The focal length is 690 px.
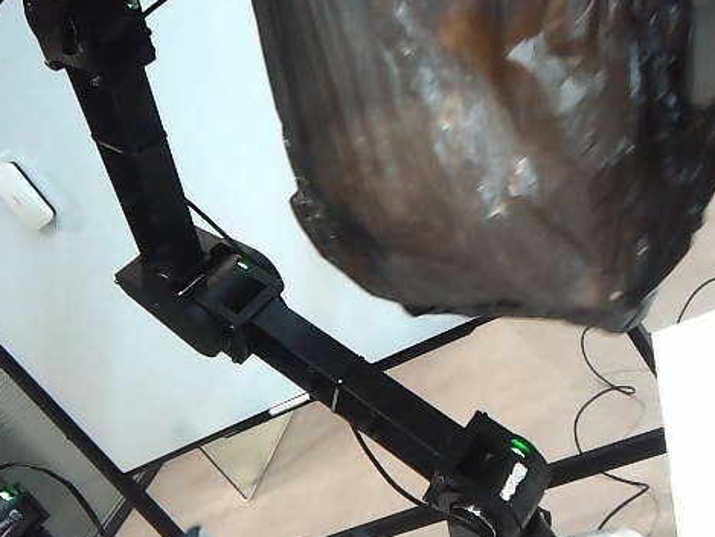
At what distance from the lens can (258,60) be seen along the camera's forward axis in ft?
3.37

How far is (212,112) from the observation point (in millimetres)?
1086

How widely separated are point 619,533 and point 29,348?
4.060 ft

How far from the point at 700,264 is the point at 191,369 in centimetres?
166.3

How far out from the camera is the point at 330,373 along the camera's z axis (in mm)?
518

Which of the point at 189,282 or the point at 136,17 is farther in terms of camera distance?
the point at 189,282

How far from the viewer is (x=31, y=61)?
3.774 ft

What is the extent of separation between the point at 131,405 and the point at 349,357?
1.02 m

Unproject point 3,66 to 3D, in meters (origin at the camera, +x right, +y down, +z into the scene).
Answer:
(-0.600, -0.343, 1.171)

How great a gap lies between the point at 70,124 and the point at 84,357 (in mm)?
482

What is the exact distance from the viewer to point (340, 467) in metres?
2.32

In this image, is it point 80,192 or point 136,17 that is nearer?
point 136,17

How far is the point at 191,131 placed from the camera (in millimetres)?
1112

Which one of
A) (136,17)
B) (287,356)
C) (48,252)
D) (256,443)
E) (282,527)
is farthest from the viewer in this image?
(256,443)

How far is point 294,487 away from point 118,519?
90.6cm

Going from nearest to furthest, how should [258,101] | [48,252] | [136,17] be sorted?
[136,17] → [258,101] → [48,252]

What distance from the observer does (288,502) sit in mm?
2346

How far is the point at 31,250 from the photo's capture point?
1.31 m

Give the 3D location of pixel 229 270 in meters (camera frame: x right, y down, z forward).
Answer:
(-0.106, 0.002, 0.572)

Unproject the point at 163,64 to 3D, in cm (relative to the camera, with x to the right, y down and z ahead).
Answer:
(-30.1, -31.7, 107.8)

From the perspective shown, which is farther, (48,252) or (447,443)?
(48,252)

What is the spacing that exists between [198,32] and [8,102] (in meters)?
0.41

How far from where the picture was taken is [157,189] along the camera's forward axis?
509mm
